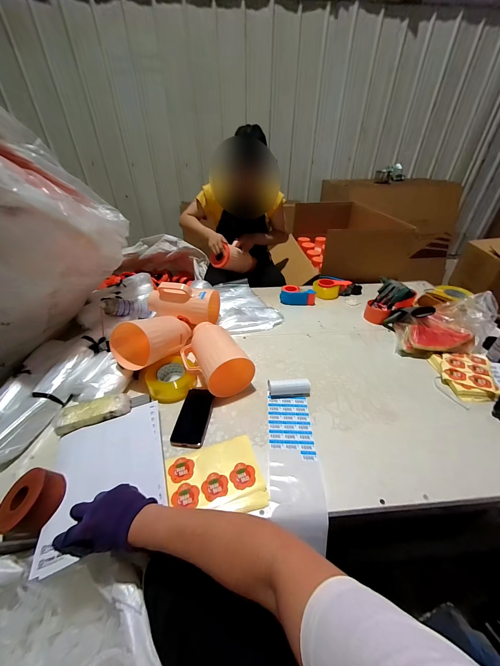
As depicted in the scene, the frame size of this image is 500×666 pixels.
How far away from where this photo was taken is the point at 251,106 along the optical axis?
214.4 cm

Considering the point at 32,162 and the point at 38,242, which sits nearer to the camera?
the point at 38,242

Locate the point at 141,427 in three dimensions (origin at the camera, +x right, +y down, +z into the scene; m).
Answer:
(-0.251, 0.218, 0.579)

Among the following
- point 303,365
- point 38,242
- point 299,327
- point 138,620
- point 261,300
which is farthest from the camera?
point 261,300

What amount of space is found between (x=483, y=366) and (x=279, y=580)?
845 millimetres

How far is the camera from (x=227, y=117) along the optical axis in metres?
2.207

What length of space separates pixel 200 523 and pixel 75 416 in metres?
0.406

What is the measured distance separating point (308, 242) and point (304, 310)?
0.879 meters

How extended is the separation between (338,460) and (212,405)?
0.332 meters

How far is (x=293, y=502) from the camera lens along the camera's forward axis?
496 mm

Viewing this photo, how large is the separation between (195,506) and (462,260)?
2103 mm

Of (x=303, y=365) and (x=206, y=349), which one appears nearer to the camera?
(x=206, y=349)

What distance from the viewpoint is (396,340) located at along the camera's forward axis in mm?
907

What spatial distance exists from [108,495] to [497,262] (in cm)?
205.3

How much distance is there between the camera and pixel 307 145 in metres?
2.364

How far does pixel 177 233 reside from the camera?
8.706 feet

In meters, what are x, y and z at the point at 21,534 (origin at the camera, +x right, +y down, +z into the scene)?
(-0.386, 0.341, 0.424)

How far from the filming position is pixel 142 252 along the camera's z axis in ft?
6.496

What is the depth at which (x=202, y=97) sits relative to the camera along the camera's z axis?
214.0cm

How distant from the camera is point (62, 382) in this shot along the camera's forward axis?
0.679m

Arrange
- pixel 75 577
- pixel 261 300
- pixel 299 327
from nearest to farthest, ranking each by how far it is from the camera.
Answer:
pixel 75 577
pixel 299 327
pixel 261 300

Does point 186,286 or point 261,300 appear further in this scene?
point 261,300

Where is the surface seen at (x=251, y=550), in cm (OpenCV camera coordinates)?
(0.2, 27.3, 31.4)
